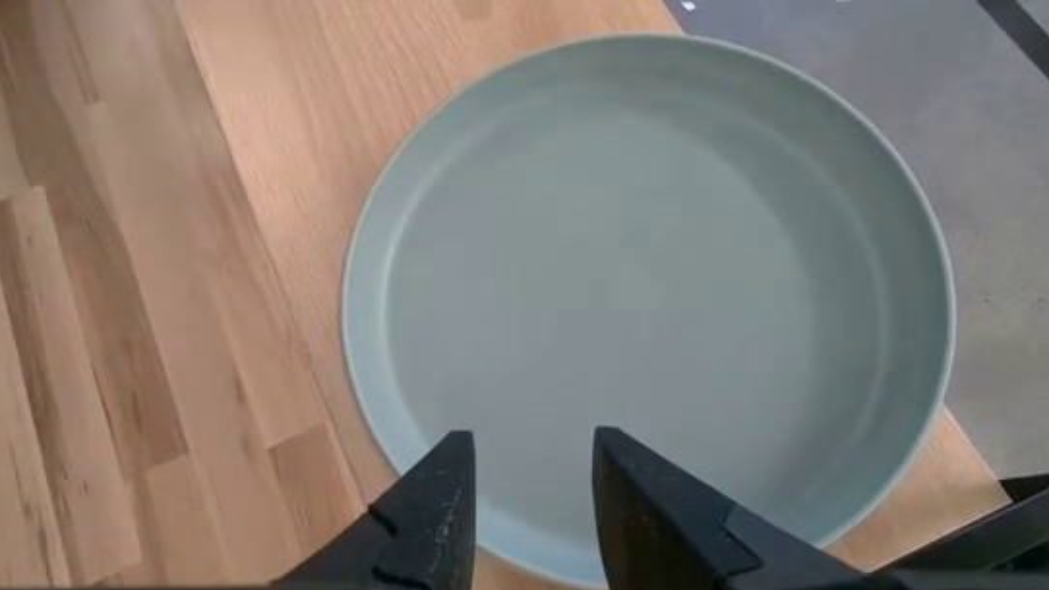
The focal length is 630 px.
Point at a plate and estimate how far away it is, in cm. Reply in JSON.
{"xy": [647, 252], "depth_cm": 22.2}
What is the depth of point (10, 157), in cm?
45.2
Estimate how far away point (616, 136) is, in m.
0.231
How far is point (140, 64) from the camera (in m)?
0.468
